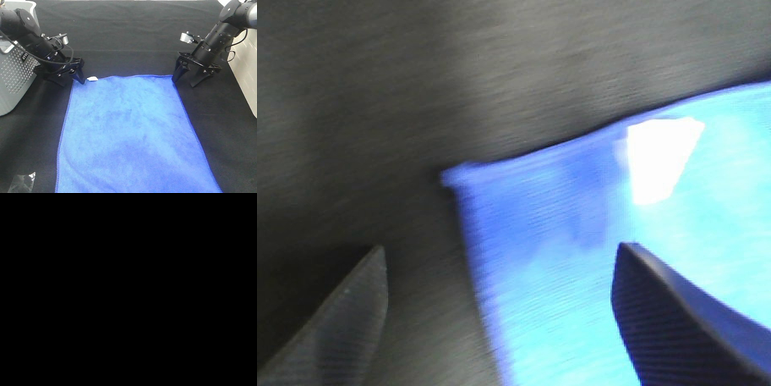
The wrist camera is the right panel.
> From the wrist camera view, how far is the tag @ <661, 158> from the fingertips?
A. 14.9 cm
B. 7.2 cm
B. 7.2 cm
